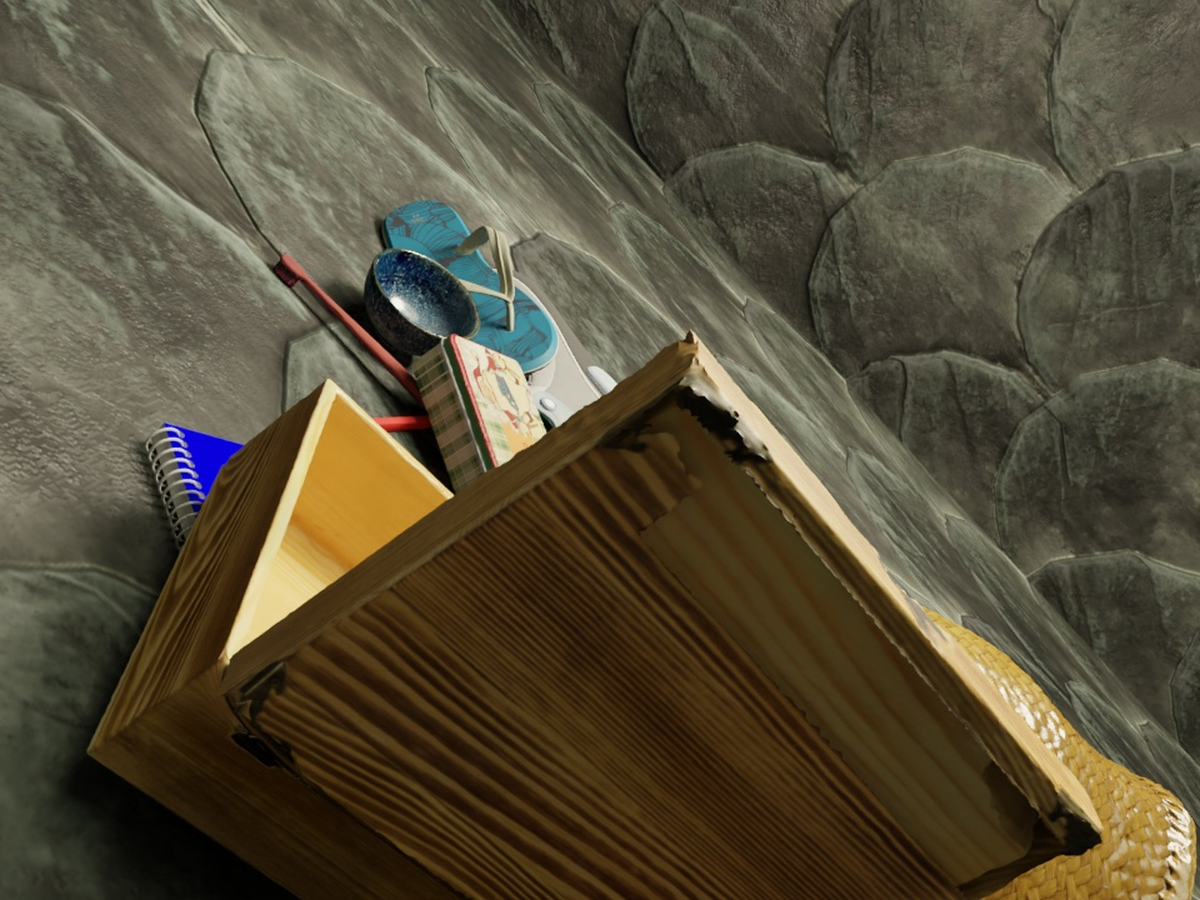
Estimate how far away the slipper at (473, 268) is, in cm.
114.2
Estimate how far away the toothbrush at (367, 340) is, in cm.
98.5
